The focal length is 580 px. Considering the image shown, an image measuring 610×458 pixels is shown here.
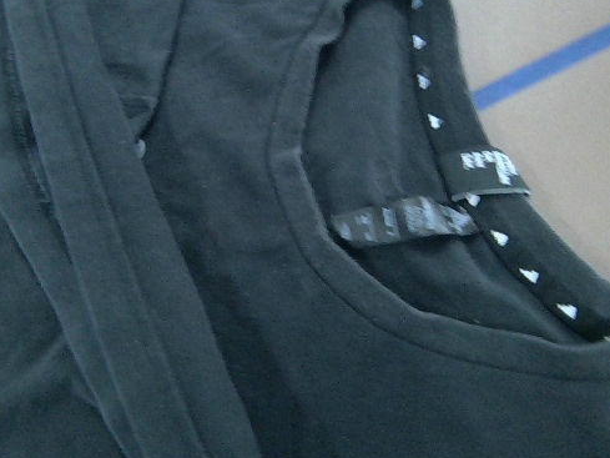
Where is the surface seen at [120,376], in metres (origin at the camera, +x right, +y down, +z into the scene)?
(-0.076, 0.061, 0.237)

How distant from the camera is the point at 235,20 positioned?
284mm

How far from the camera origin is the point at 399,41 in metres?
0.27

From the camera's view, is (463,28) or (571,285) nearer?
(571,285)

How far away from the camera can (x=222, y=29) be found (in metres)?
0.28

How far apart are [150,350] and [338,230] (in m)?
0.10

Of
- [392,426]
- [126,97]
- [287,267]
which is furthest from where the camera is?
[126,97]

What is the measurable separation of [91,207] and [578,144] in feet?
0.70

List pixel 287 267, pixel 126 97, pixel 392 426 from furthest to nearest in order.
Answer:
pixel 126 97 > pixel 287 267 > pixel 392 426

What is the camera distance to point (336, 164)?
0.857ft

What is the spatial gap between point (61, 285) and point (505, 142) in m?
0.20

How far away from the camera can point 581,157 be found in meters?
0.25

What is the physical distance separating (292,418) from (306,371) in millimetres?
19

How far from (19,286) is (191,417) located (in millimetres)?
105

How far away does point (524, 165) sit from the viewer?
25.2 cm

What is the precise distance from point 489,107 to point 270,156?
0.10 metres

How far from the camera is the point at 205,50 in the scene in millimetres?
283

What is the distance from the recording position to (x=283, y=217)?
10.19 inches

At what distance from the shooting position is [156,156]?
10.86 inches

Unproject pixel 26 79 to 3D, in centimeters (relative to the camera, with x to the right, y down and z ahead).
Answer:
(-14.1, -7.6, 28.3)

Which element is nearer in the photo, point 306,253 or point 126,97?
point 306,253

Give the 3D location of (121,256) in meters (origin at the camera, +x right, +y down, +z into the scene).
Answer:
(-0.080, 0.012, 0.250)

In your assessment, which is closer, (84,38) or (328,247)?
(328,247)
